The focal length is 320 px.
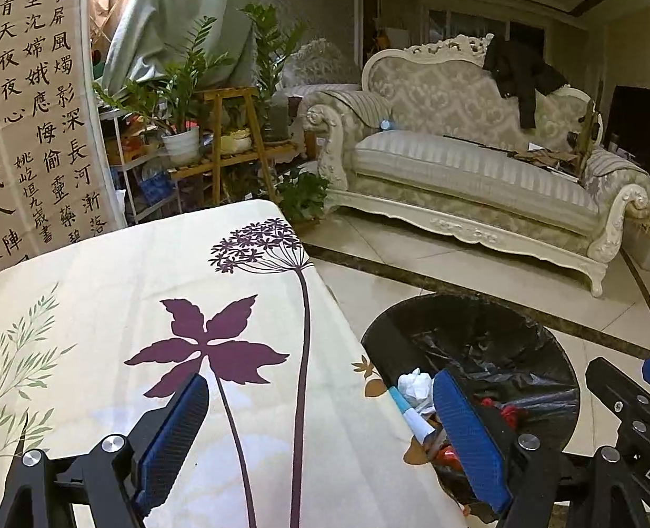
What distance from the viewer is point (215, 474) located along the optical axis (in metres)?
0.158

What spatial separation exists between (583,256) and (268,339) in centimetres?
166.6

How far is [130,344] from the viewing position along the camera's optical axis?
244mm

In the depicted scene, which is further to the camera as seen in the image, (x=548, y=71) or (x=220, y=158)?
(x=548, y=71)

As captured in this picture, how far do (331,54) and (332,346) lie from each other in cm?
405.1

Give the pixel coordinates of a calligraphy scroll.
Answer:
(0, 122)

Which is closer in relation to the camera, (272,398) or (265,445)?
(265,445)

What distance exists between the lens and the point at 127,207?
1.178 metres

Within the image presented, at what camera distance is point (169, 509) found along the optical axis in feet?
0.437

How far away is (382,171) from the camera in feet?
4.969

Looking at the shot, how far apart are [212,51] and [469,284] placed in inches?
63.27

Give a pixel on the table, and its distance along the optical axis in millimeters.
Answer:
(106,306), 285 millimeters

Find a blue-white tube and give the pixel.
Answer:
(408, 412)

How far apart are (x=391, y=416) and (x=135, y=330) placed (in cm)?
23.4

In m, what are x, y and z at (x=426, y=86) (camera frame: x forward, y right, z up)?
(1.776, 0.647, 1.149)

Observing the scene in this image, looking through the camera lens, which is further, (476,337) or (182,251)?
(476,337)

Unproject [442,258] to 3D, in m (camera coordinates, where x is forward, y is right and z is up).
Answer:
(1.507, 0.572, 0.033)

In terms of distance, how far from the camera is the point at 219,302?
29.2 centimetres

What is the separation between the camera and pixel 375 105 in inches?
69.71

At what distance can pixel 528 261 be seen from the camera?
1.493 metres
